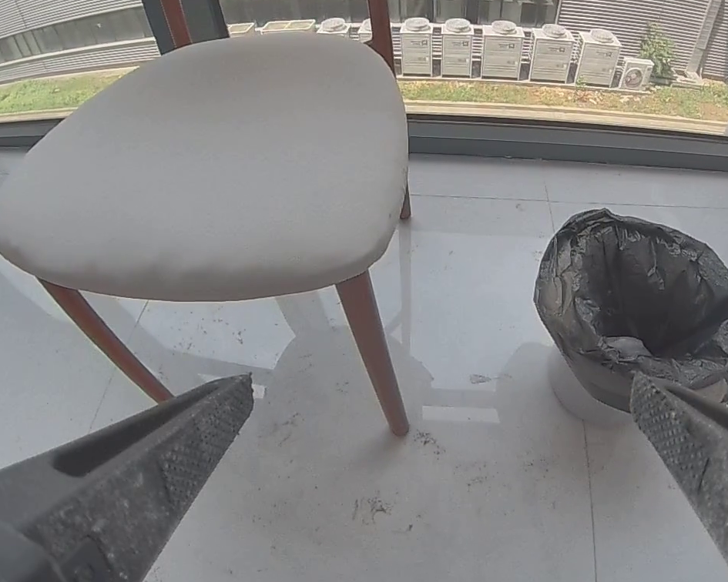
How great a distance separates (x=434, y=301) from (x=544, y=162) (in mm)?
457

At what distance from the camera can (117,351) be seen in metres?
0.39

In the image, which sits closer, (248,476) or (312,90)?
(312,90)

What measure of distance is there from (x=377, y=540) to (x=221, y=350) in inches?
15.09

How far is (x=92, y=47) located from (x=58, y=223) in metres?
0.97

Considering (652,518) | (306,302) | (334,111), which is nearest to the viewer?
(334,111)

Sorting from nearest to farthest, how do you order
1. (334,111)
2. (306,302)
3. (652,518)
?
1. (334,111)
2. (652,518)
3. (306,302)

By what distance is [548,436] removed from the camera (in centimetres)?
55.0

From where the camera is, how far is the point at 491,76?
0.77 meters

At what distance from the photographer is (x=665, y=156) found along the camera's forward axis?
2.480 ft

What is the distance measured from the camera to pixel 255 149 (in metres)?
0.30

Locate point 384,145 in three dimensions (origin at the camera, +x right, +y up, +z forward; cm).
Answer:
(1.4, 11.0, 29.1)

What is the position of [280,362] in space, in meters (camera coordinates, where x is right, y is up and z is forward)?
(-0.137, -0.119, 0.669)

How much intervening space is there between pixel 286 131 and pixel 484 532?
54.2 centimetres

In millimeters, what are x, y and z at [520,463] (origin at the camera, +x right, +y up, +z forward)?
(211, -254, 540)

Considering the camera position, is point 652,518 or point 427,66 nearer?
point 652,518

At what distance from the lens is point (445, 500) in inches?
20.96

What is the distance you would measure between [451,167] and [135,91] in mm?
667

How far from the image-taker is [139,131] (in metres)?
0.33

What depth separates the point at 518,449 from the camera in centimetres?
54.9

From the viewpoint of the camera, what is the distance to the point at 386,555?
50.6 centimetres

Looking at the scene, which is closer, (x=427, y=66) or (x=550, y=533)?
(x=550, y=533)

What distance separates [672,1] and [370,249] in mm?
872
